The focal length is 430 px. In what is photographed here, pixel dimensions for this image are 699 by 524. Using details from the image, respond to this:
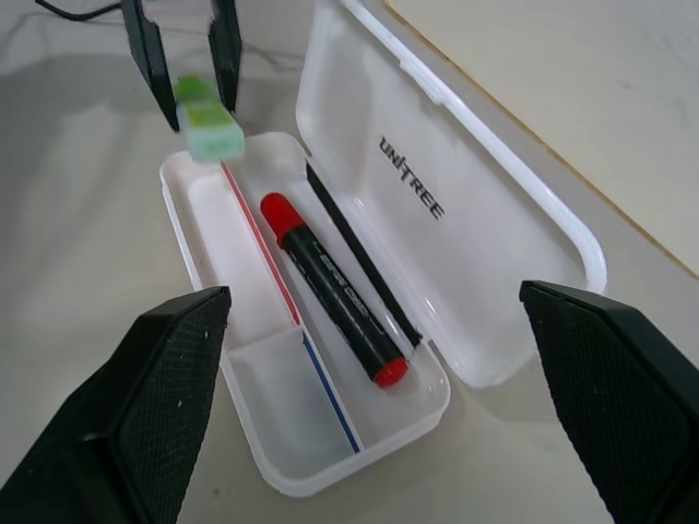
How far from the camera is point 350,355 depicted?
20.8 centimetres

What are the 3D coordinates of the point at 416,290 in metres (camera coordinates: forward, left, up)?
(0.221, -0.040, -0.015)

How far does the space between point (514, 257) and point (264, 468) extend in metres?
0.129

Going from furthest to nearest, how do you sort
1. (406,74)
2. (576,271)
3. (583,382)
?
(406,74) > (576,271) > (583,382)

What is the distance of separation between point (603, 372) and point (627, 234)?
26.6cm

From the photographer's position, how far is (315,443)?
178 mm

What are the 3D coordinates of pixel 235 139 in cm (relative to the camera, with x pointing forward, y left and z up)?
(19.6, 4.8, 5.7)

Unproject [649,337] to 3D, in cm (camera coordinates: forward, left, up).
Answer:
(6.7, -4.9, -1.2)

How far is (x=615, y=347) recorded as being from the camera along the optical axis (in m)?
0.067

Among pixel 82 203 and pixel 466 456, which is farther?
pixel 82 203

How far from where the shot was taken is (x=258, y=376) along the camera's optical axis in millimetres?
195

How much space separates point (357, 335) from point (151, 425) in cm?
14.2

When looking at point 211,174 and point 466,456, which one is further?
point 211,174

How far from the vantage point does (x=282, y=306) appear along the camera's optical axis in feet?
0.733

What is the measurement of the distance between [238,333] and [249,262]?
0.045 m

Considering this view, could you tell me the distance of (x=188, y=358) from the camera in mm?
76

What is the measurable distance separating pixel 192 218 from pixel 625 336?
0.230 meters

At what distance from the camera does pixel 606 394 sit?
6.9 cm

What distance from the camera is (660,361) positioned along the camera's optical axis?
0.202 feet

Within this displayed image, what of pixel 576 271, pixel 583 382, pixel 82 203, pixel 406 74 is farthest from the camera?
pixel 82 203

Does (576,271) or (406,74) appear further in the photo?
(406,74)

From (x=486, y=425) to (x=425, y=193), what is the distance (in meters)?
0.110

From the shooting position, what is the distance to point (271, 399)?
0.621 feet
